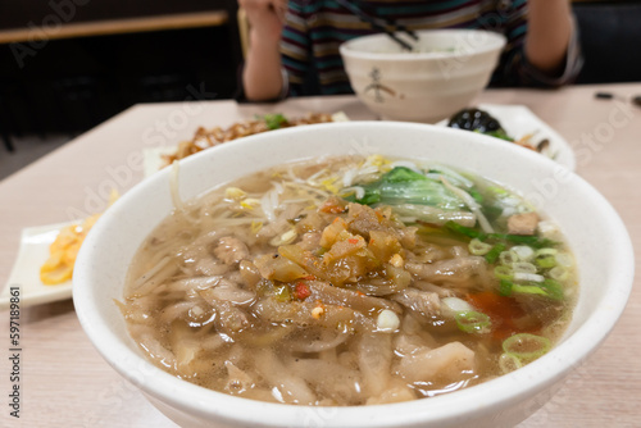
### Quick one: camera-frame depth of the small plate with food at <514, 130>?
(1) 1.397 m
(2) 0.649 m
(2) 0.649 m

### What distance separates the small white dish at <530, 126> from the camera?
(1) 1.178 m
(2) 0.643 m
(2) 0.643 m

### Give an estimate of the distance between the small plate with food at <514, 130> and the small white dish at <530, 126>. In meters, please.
0.016 m

